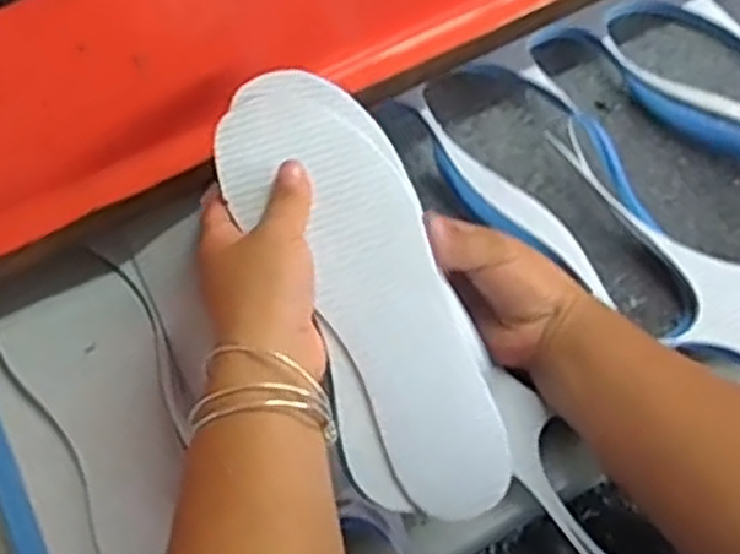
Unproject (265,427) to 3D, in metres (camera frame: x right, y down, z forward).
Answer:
(-0.046, 0.066, 0.406)

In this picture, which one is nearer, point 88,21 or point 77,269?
point 88,21

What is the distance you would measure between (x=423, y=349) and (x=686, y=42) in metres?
0.38

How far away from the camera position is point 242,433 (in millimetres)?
400

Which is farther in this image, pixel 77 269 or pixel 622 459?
pixel 77 269

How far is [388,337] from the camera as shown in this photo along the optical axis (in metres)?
0.47

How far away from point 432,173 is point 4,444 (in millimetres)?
334

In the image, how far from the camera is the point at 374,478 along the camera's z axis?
1.485 feet

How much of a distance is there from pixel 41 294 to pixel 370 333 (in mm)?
255

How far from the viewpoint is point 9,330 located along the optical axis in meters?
0.59

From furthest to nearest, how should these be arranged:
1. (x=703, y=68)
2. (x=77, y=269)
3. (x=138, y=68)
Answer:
(x=703, y=68), (x=77, y=269), (x=138, y=68)

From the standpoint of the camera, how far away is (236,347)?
0.43 metres

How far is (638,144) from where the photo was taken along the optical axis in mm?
668

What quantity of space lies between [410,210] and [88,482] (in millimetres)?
245

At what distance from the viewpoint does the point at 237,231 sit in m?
0.49

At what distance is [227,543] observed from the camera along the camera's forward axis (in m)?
0.37

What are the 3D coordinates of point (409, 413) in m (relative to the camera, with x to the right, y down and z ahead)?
(0.020, 0.068, 0.461)

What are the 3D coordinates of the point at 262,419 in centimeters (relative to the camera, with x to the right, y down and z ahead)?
(-4.8, 6.3, 40.7)

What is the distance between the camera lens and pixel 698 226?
627mm

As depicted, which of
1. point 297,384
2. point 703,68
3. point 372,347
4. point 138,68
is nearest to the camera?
point 297,384

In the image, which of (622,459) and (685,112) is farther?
(685,112)

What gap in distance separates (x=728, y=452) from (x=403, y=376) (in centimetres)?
16.3

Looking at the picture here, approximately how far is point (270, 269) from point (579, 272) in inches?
8.74
